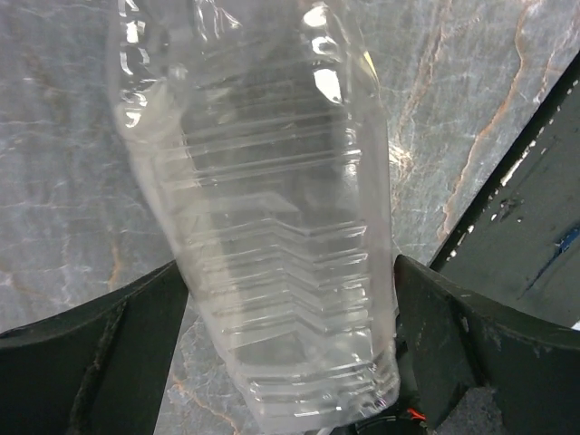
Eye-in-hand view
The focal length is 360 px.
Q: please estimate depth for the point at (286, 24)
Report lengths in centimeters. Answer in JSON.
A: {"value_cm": 15.0}
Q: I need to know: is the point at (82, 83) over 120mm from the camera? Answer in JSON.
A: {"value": true}
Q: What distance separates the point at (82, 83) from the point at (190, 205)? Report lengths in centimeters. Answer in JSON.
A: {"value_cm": 7.3}
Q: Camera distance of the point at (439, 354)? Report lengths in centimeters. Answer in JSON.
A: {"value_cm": 10.3}
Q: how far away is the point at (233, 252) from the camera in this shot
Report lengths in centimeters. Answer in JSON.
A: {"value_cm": 18.1}
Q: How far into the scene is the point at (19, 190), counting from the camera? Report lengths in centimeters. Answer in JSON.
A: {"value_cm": 18.8}
